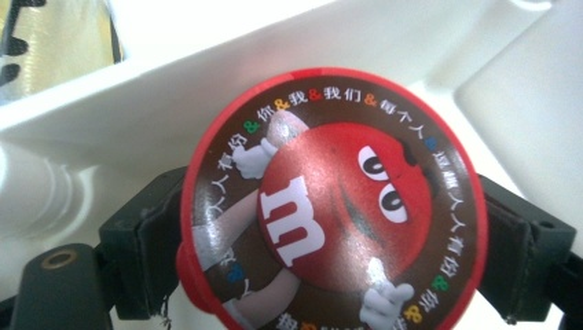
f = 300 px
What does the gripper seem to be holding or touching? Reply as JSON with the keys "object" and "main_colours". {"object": "round M&M's candy container", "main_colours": ["red", "brown"]}
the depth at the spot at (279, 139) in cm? 6.3 cm.
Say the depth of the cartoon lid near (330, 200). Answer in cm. 5.9 cm.
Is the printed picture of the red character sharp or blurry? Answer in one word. Sharp
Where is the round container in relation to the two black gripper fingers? Between the two fingers
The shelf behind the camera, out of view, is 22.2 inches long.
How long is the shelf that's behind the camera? The shelf behind the camera is 22.2 inches long.
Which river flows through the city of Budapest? The Danube
